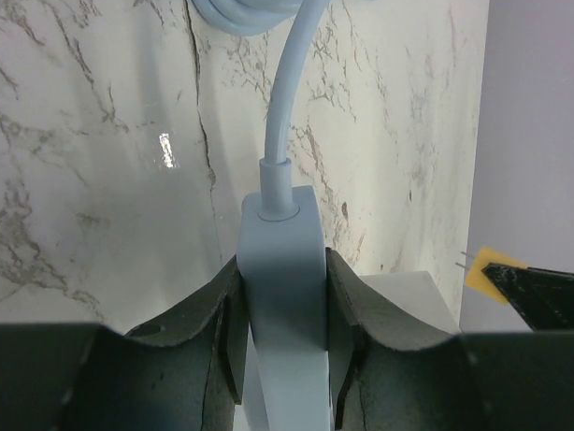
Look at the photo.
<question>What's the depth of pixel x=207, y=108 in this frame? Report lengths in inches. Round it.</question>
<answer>6 in</answer>
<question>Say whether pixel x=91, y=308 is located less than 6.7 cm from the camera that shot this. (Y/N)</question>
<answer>N</answer>
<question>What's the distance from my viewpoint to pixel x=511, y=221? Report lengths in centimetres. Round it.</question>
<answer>62 cm</answer>
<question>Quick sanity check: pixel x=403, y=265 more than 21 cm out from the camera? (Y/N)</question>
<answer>Y</answer>
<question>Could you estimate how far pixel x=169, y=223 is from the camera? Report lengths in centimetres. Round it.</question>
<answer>14 cm</answer>
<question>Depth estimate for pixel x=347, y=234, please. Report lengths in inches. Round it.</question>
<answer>10 in</answer>
